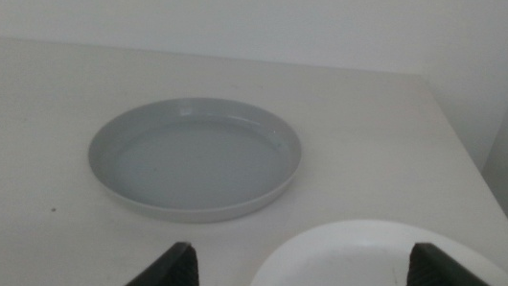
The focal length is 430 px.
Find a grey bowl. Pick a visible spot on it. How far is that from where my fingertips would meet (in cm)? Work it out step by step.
Where the fingertips would meet: at (307, 270), depth ≈ 11.9 cm
Grey bowl: at (194, 156), depth ≈ 41.3 cm
Ahead = object depth − fingertip depth = 41.3 − 11.9 = 29.4 cm
Right of the fingertips ≈ -9.1 cm
Down from the fingertips ≈ -2.9 cm
Distance = √(ahead² + right² + down²) = √(29.4² + (-9.1)² + (-2.9)²) = 30.9 cm
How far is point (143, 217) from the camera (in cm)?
34.2
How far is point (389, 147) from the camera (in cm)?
46.8
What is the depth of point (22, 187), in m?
0.352
